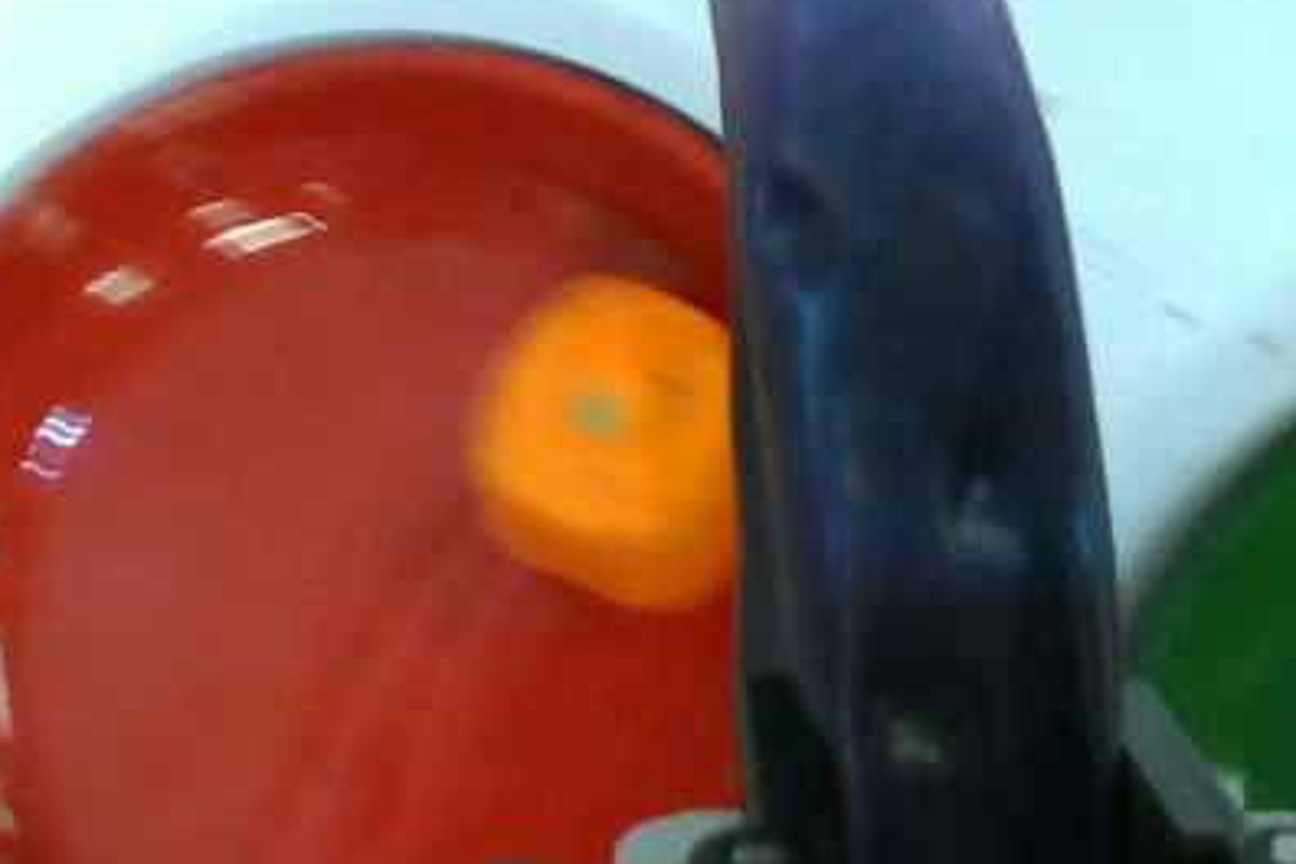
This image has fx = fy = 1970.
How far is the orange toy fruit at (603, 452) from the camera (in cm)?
40.3
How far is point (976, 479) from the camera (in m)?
0.155
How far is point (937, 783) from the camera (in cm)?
15.7
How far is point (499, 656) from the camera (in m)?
0.432
